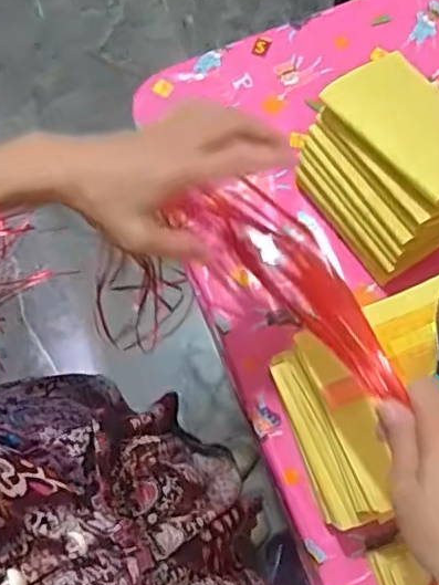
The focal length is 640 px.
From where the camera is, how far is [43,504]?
0.999 ft

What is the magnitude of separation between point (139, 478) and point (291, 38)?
54.1 cm

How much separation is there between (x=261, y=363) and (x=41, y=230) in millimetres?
1025

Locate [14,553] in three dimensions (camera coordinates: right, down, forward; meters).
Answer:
(-0.083, 0.108, 0.262)

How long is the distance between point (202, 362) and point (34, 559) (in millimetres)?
1172

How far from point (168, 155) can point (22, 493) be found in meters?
0.228

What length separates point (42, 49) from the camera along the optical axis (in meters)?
1.699

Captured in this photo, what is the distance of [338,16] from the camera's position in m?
0.758

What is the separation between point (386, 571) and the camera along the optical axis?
1.795 feet

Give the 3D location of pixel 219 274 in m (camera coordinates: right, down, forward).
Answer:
(0.002, -0.017, 0.686)

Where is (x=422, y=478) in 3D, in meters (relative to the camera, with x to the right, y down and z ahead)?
(0.102, 0.093, 0.305)

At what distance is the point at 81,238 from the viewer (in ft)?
4.995

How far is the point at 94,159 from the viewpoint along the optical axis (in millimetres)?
419

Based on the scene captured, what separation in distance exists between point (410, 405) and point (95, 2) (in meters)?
1.637

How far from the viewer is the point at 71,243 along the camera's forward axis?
4.978ft

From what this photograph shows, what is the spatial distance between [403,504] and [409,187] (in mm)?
335

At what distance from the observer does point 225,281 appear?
683 millimetres

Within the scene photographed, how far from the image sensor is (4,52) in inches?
67.33
